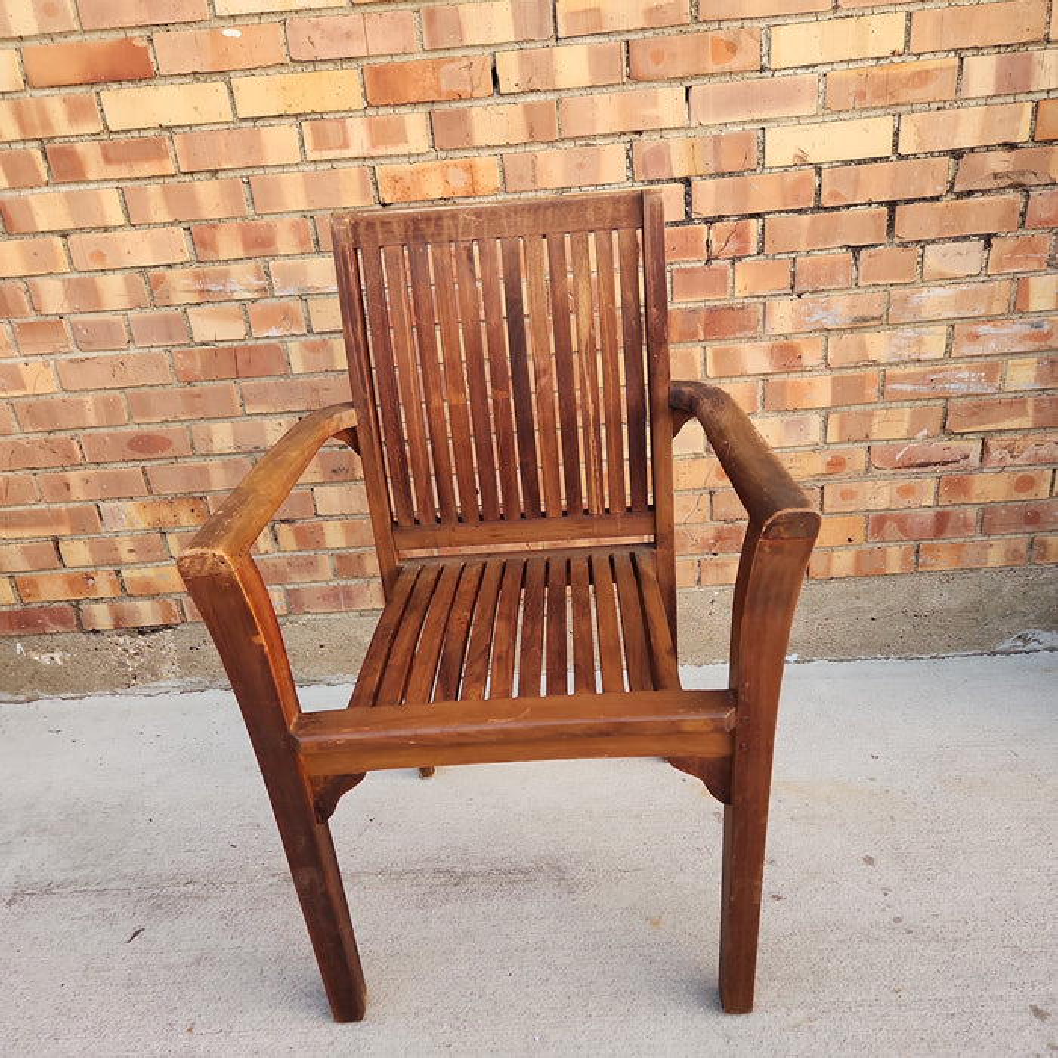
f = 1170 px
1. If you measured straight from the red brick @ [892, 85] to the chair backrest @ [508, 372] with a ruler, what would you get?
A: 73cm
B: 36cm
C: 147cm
A
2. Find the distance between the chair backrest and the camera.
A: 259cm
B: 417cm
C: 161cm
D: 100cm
C
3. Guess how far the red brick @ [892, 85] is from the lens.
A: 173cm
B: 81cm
A
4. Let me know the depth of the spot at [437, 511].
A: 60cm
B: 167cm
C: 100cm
B
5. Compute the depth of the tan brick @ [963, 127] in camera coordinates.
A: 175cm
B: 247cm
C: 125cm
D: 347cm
A
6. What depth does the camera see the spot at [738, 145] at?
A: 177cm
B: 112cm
A
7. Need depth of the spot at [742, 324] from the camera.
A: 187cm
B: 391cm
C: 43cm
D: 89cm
A
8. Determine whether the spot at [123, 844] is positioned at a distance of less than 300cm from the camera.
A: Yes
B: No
A
